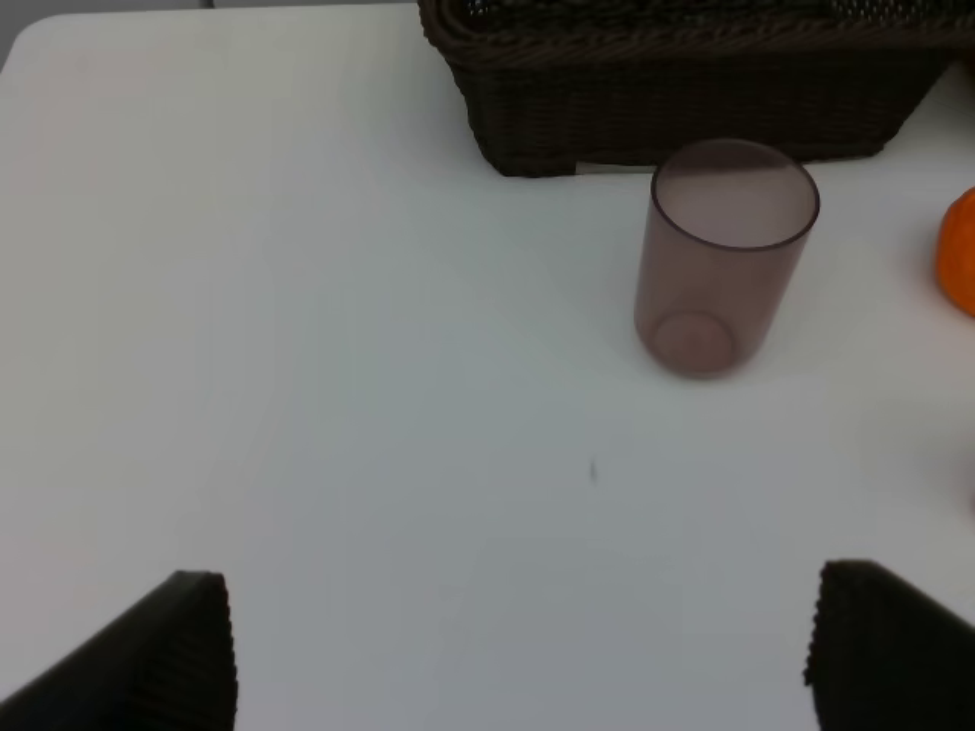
Suppose the camera sits at the origin with axes x forward, y left, z up. Where, in centimetres, is the cup?
=> (37.4, -9.6, 4.1)
